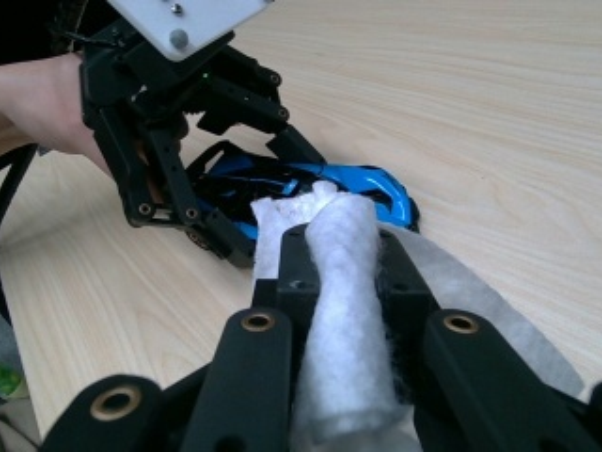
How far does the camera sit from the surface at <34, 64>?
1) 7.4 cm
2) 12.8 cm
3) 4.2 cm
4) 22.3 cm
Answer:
4
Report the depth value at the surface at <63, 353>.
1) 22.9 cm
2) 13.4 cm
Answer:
1
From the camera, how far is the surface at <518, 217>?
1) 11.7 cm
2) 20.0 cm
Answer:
2
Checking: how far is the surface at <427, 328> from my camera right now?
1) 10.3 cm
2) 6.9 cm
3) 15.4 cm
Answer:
2
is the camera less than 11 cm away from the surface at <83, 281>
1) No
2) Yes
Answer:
1
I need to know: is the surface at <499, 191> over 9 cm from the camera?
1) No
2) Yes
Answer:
2
